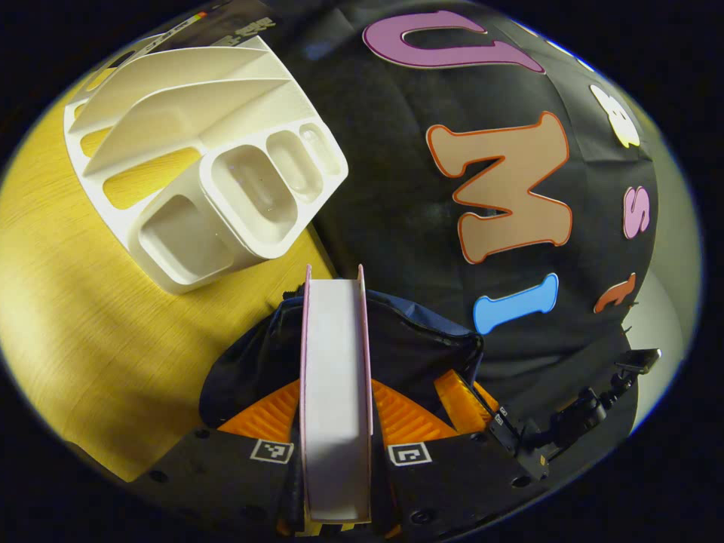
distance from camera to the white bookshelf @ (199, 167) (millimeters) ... 105
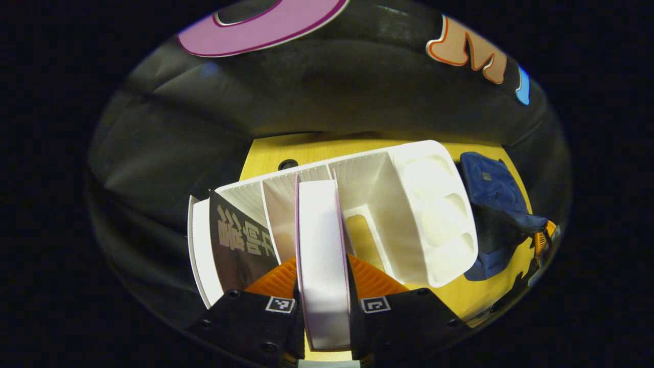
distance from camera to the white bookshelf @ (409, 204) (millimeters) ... 170
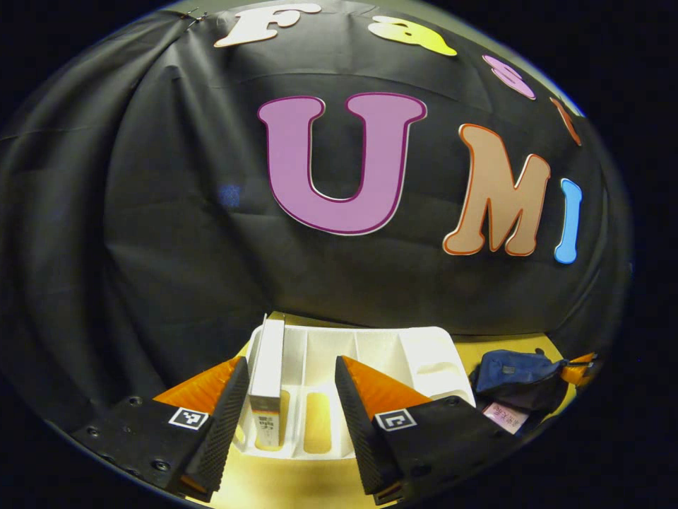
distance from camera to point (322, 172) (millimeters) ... 401
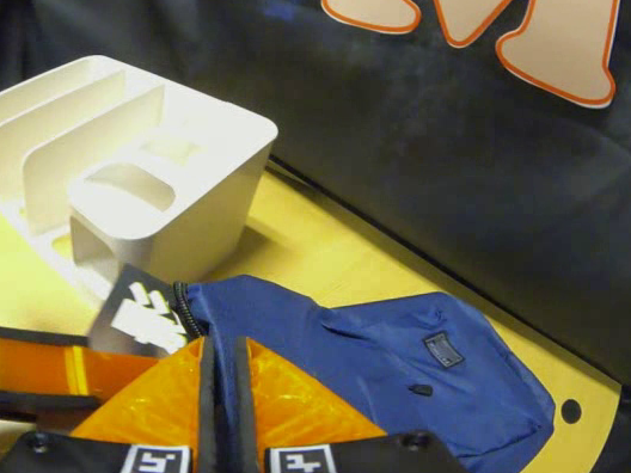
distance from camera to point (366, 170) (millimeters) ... 531
